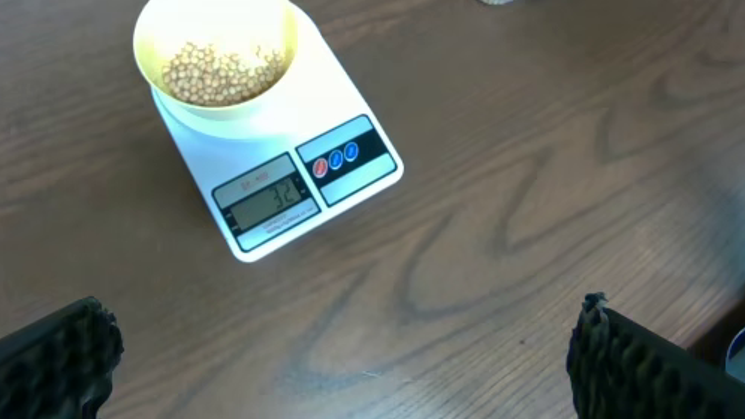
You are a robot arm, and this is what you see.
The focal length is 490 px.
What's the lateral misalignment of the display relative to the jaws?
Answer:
Left 5.5 cm.
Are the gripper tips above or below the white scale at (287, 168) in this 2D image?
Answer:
Below.
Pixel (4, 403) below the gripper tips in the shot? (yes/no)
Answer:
Yes.
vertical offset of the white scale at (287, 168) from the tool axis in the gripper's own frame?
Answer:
Down 10.1 cm.
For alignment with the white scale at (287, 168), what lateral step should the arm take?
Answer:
Left 4.8 cm.
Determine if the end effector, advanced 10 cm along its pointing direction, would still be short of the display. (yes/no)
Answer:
Yes.
